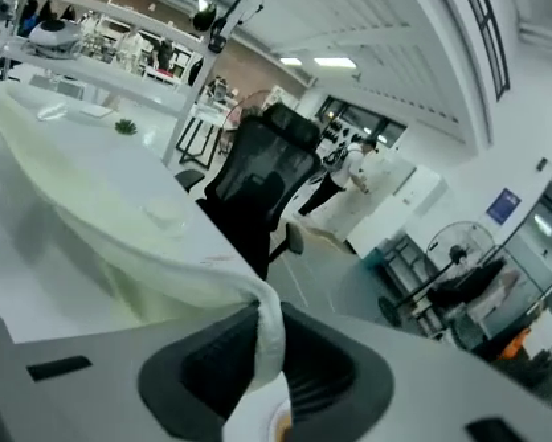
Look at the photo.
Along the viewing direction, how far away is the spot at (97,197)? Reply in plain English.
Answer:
About 35.0 centimetres.
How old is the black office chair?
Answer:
The photo can't show how old the chair is.
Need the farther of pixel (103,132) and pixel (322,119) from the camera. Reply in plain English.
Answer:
My answer is pixel (322,119).
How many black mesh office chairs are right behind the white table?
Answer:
One
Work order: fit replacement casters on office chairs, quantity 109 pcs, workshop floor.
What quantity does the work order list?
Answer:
109 pcs
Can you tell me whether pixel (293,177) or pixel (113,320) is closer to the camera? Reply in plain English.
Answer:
The nearer one is pixel (113,320).
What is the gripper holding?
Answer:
A pale, whitish-green piece of cloth
